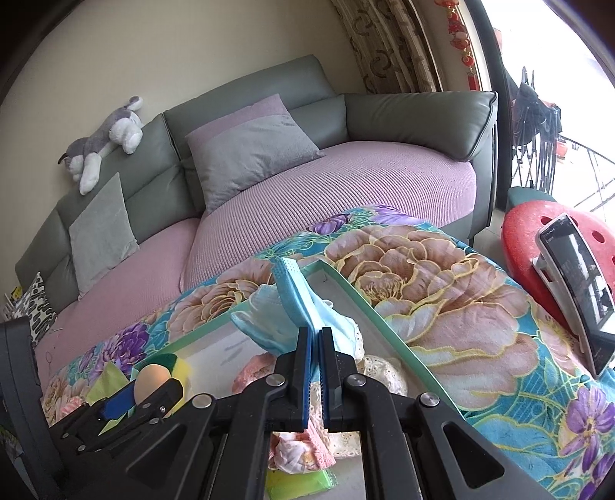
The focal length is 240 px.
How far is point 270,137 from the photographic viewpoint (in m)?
0.674

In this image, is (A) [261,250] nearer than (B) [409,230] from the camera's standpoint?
No

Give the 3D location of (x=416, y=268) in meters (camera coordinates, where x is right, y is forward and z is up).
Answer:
(0.113, 0.237, 0.003)

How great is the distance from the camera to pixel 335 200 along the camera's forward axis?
459 millimetres

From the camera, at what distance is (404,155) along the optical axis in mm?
534

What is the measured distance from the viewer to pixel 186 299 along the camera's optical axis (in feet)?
1.175

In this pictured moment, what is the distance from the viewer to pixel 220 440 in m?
0.058

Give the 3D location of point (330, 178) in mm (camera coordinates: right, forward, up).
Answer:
(45, 523, 217)

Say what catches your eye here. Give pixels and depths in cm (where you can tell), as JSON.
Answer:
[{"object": "phone", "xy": [577, 284]}, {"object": "blue face mask", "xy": [296, 307], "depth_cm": 13.1}]

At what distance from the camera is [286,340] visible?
0.136m

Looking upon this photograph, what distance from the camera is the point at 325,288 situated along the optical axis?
0.263m

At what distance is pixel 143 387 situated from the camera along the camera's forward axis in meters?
0.145

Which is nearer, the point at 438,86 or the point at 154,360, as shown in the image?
the point at 154,360

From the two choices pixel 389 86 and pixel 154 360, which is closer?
pixel 154 360

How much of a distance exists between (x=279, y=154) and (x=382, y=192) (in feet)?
1.262

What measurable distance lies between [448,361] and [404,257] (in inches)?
5.35

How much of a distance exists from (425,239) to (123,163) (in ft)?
3.766

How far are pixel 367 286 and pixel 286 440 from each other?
17.5 cm
